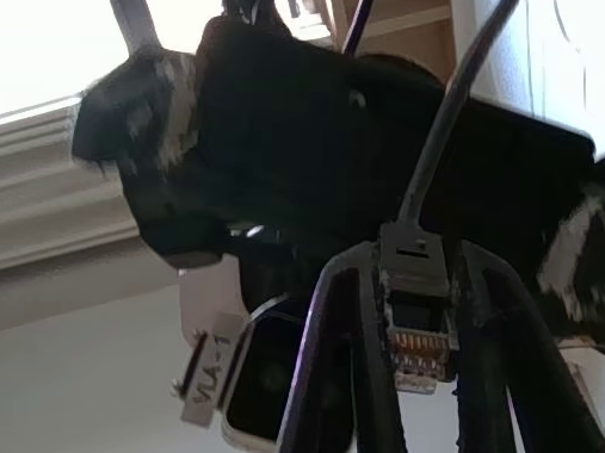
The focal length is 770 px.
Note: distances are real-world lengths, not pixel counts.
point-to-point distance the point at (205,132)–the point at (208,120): 0.3 cm.
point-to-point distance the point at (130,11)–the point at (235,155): 320.5 cm.
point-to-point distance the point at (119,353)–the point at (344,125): 324.4 cm.
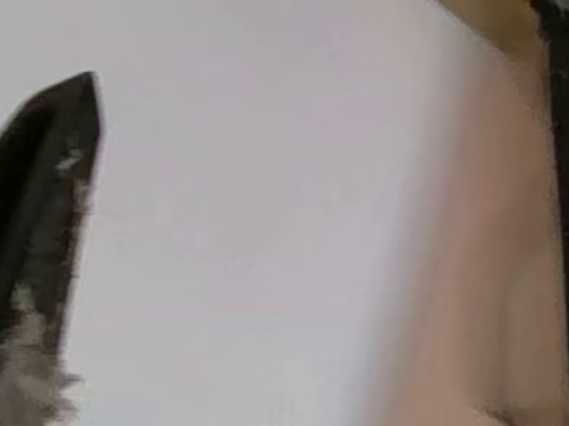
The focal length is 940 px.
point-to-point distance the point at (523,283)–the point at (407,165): 11.8 cm.
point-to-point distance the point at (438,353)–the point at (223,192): 15.3 cm.
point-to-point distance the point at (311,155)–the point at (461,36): 15.5 cm.
